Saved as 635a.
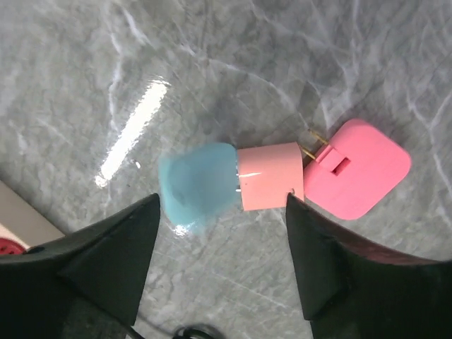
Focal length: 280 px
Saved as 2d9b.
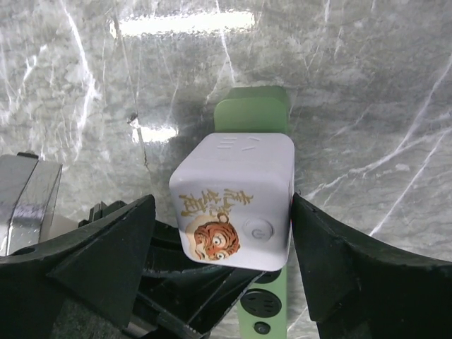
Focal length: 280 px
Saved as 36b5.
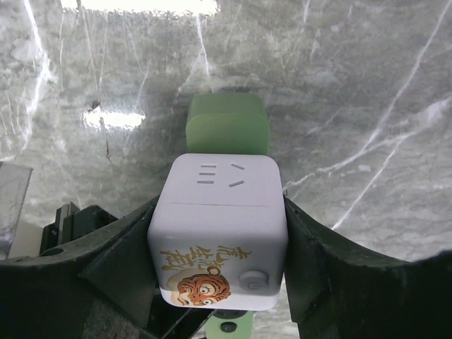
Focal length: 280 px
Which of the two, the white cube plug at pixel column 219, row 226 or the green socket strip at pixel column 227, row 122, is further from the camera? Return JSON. {"value": "green socket strip"}
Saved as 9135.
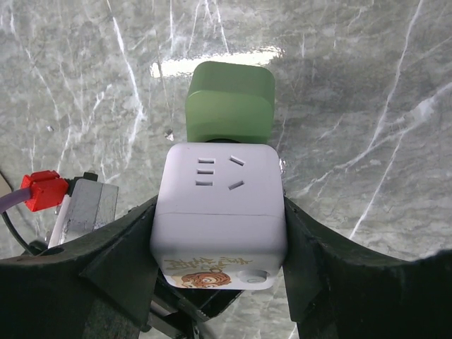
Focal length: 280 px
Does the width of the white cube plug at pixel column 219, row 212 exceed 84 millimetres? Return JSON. {"value": false}
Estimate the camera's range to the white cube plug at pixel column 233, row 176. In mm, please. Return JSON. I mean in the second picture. {"value_mm": 125}
